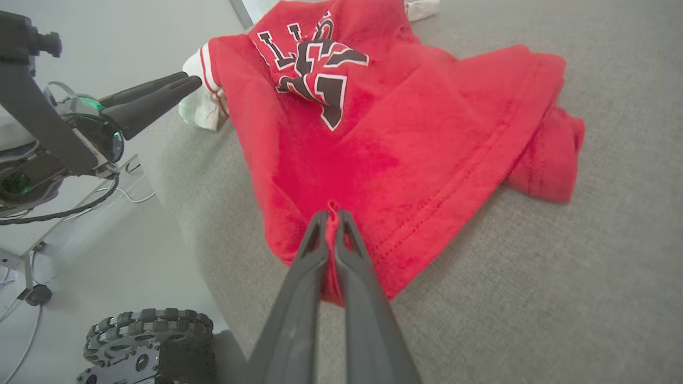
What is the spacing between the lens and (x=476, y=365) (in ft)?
0.345

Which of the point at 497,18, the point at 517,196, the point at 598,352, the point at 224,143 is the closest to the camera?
the point at 598,352

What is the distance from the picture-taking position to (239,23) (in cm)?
94.0

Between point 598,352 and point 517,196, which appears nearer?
point 598,352

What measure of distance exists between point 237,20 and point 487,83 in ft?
3.603

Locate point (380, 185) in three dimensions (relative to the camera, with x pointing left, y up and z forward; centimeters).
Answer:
(-2.2, 1.6, 15.4)

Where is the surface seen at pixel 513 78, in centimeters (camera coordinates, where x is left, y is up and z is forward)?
(-9.7, 7.6, 14.6)

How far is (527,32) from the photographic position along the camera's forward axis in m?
0.170

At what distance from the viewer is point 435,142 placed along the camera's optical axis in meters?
0.152

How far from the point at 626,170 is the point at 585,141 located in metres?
0.022

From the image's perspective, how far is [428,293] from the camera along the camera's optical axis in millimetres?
124

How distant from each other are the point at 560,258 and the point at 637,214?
0.036 metres

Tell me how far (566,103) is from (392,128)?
0.093 m

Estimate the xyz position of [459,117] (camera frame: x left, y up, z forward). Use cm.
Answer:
(-6.7, 5.5, 15.1)

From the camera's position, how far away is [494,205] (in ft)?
0.418

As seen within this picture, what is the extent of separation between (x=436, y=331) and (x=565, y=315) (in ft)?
0.163

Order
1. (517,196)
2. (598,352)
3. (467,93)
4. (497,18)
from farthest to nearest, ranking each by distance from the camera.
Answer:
(497,18) > (467,93) > (517,196) > (598,352)

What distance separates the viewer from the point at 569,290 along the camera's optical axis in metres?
0.102

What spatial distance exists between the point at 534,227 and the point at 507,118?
0.061 m

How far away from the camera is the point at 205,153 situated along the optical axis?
28.0 centimetres

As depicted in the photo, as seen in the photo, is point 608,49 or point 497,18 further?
point 497,18

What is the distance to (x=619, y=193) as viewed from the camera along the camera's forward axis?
0.108 meters
